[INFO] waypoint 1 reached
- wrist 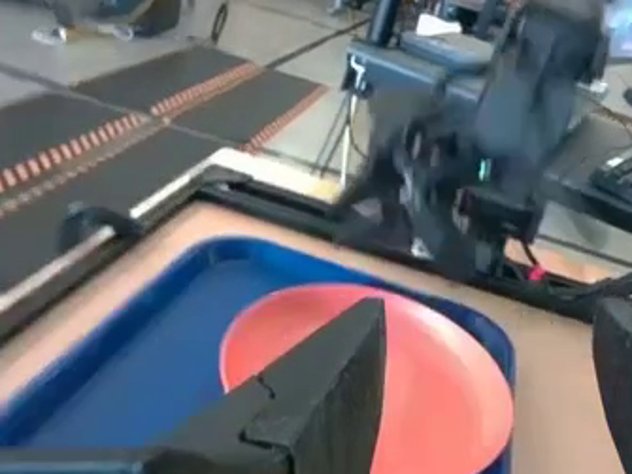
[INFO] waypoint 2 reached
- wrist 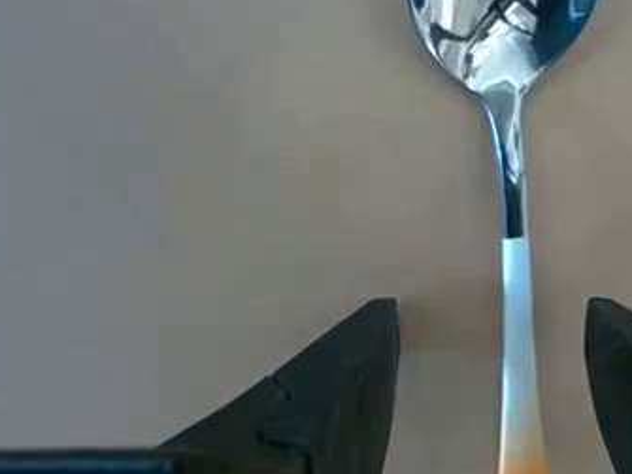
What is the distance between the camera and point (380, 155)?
roughly 124mm
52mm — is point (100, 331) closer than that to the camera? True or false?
false
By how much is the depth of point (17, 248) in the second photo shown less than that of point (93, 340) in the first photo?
443mm
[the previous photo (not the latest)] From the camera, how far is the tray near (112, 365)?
roughly 590mm
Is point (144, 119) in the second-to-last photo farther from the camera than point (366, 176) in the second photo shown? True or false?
true
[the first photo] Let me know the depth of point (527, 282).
roughly 852mm
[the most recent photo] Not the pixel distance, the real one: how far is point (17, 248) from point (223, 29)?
roughly 57mm
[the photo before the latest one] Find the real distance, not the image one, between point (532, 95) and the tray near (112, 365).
roughly 432mm
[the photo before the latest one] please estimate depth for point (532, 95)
roughly 435mm
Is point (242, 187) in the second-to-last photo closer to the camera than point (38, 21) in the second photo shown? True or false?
false
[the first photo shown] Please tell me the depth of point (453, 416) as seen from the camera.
roughly 573mm
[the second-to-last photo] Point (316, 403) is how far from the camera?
roughly 69mm
